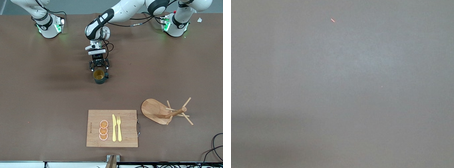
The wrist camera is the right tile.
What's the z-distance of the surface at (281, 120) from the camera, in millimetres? about 610 millimetres
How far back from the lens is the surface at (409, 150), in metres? about 0.644 metres
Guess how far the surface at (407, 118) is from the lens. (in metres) about 0.641 metres
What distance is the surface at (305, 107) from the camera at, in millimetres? about 615 millimetres
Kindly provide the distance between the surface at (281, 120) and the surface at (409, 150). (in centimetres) about 32.4 centimetres
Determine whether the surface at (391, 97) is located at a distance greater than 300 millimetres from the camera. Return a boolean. true
